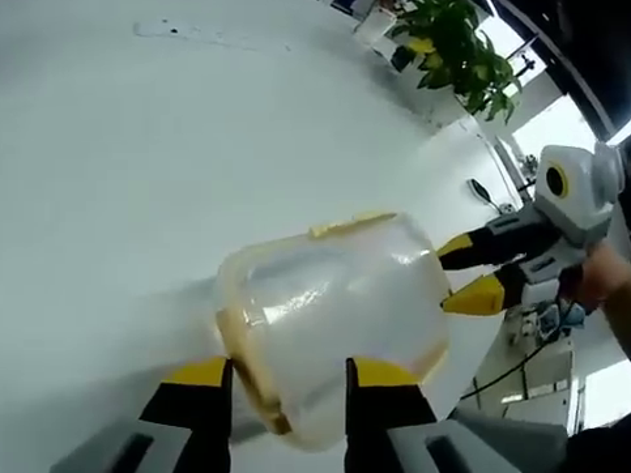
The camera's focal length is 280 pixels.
Input: How far back from the lens is the spot at pixel (510, 99)? Roughly is fine. Write numbers in words.
Output: Fifty centimetres.
Input: How far back from the lens is the potted plant at pixel (452, 46)? Roughly is fine. Write numbers in words.
Output: Forty-six centimetres.
Input: How far back from the lens is the yellow latch at pixel (250, 366)? Roughly is fine. Write numbers in words.
Output: Eleven centimetres.
Input: How far back from the lens is the spot at pixel (521, 160)? Roughly is fine. Write numbers in words.
Output: Three hundred thirty-four centimetres.
Input: How far back from the lens is the white bench at pixel (73, 170)? Roughly is fine. Write numbers in words.
Output: Fourteen centimetres.
